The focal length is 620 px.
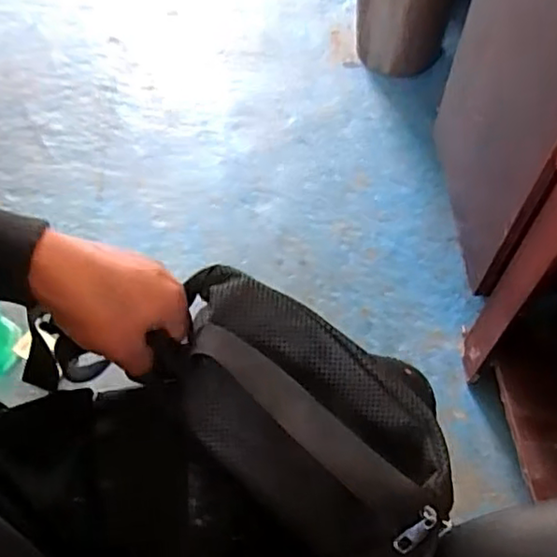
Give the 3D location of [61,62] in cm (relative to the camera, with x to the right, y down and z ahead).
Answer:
(-46.3, -44.9, 149.5)

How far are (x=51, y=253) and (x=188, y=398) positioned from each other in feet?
0.435

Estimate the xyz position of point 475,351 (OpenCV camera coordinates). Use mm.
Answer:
(326, 125, 1003)

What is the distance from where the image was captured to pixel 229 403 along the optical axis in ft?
1.474

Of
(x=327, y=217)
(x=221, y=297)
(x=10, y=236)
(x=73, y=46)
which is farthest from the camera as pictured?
(x=73, y=46)

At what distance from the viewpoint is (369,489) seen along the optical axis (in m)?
0.378

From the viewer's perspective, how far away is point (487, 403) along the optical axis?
3.277 ft

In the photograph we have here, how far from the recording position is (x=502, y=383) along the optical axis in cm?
94.1

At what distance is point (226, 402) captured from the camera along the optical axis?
44.9cm

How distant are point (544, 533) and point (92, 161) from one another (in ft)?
3.794

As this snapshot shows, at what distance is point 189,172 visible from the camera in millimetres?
1327

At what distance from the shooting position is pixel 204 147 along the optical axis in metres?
1.365

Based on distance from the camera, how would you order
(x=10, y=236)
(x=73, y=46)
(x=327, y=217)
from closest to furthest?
(x=10, y=236) → (x=327, y=217) → (x=73, y=46)

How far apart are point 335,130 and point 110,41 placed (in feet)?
1.721

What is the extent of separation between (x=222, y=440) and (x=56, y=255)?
0.546 ft

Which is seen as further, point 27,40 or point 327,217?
point 27,40

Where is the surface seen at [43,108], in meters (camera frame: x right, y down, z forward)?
(-0.478, -0.333, 1.410)

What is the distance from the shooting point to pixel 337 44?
1.498 m

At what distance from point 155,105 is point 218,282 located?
3.313 ft

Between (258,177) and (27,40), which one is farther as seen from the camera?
(27,40)

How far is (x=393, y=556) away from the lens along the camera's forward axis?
41.3 cm

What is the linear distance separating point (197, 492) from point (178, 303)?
0.466 feet

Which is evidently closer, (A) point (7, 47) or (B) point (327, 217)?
(B) point (327, 217)
